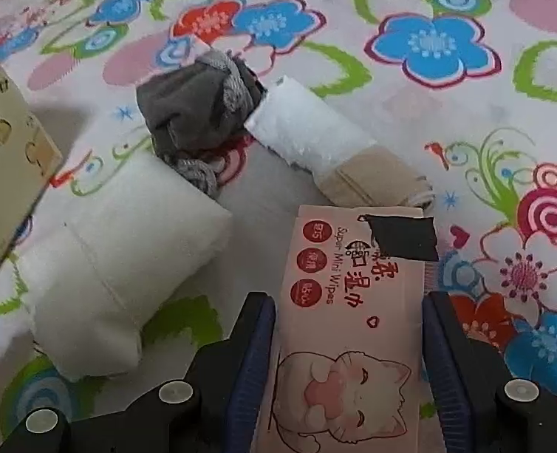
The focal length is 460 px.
Would you say the pink cat-printed wipes pack at <343, 349> sits under 1.8 inches away from the camera? Reply YES or NO.
Answer:
NO.
Which of the spot at pixel <450, 287> or the spot at pixel <0, 240> is the shorter distance from the camera?
Answer:
The spot at pixel <450, 287>.
I need to know: is the rolled white-and-beige towel at <329, 142> nearer the camera than the spot at pixel <405, 82> is? Reply YES or NO.
Answer:
YES.
How far is it from the spot at pixel <401, 1> over to the pink cat-printed wipes pack at <343, 349>? Roughly is fine. Write numbers in words.
Answer:
Ten inches.
how much farther is the spot at pixel <401, 1> compared to the spot at pixel <496, 210>
Roughly is fine. Write numbers in words.
Answer:
Four inches.
am i right that the spot at pixel <13, 136> is further from camera than the spot at pixel <207, 431>
Reply YES or NO.
Answer:
YES.
Now find how far the rolled white-and-beige towel at <329, 142> is from the spot at pixel <13, 136>. Roughly is fine. Write numbers in words.
Answer:
Six inches.
Compute the norm of the vector from the spot at pixel <405, 82> to the spot at pixel <0, 240>. Roughly is fine. Write numbers in words.
Answer:
Nine inches.
